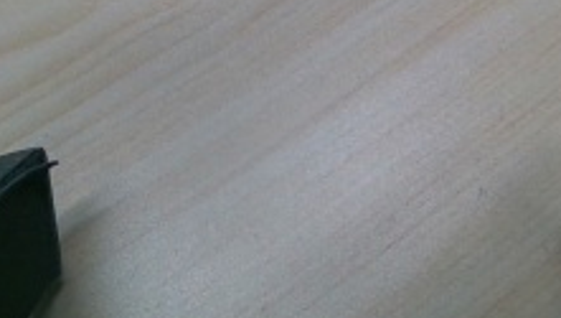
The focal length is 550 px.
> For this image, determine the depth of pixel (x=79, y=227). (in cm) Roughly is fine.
10
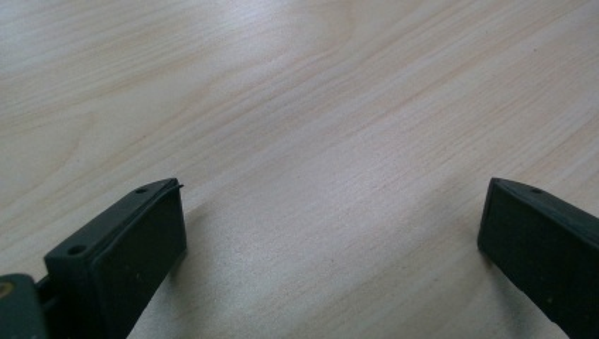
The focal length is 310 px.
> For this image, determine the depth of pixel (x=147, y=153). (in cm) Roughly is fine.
12
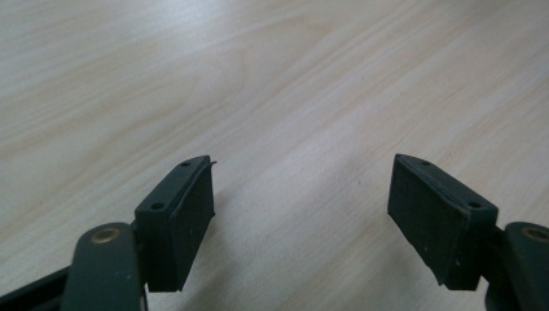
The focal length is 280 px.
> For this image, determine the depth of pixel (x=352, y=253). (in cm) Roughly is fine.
11
